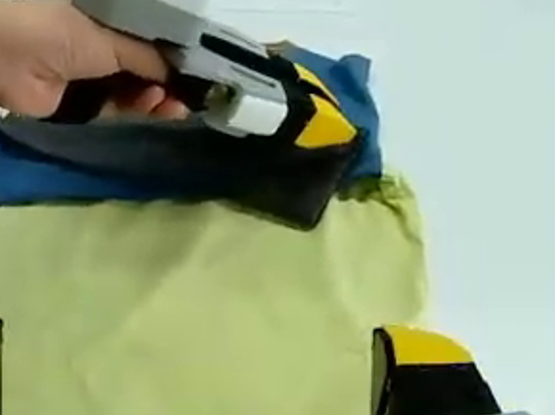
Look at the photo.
Input: what depth is the garment @ x=175, y=297 at
A rough figure will do.
Output: 20 centimetres
Input: Does the camera see the surface at x=215, y=349 at a greater distance than the surface at x=525, y=127?
Output: No
Input: Find the depth of the surface at x=155, y=285. A rough figure will do.
Output: 21 centimetres
